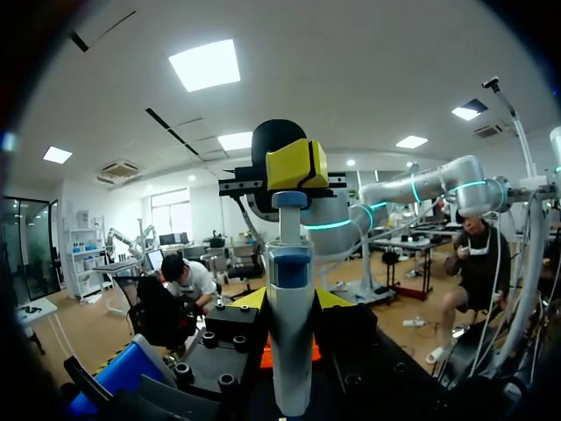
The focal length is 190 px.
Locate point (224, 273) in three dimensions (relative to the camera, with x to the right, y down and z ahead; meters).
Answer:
(-1.295, 1.071, 3.472)

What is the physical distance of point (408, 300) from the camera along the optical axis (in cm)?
187.8

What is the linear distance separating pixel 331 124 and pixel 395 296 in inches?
109.46

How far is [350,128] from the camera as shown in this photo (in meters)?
2.86

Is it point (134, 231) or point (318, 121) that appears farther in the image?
point (134, 231)

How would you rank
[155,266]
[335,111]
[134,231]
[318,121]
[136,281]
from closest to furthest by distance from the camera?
[136,281]
[155,266]
[335,111]
[318,121]
[134,231]

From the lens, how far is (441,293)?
5.651ft

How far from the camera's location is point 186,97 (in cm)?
150.2

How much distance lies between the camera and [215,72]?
1215 mm

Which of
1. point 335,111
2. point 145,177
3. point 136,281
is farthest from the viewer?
point 145,177

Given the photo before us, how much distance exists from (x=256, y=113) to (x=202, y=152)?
1.50m

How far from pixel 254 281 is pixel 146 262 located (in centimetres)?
214.2

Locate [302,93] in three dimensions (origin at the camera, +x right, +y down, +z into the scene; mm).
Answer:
(159, -1516, 1861)

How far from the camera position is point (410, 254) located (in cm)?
388.0

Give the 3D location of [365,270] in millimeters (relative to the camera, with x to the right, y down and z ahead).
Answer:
(1060, 714, 2402)

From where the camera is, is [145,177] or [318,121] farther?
[145,177]

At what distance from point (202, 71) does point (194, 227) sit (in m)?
4.63

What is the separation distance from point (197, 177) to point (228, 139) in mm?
1970

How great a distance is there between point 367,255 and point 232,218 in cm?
388.2

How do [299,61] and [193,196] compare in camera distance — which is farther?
[193,196]

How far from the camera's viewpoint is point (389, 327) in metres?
1.45

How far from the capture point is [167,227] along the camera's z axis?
490.4 centimetres

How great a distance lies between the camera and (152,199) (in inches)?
191.89
